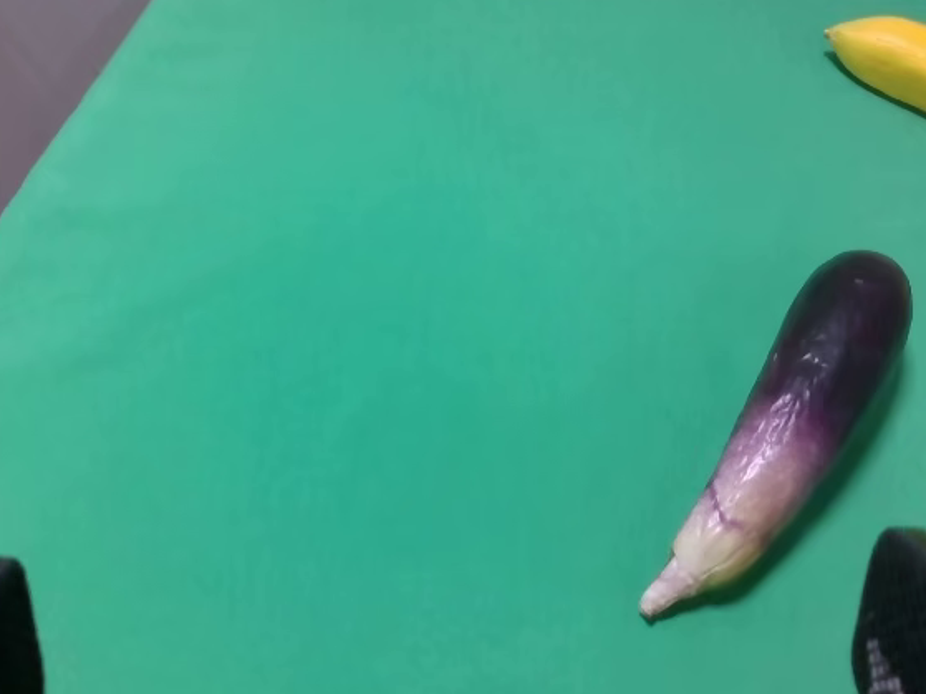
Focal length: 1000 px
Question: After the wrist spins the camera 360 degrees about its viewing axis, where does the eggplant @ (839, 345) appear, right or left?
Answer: right

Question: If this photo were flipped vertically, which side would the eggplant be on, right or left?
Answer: right

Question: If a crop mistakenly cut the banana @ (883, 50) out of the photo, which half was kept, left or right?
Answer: left

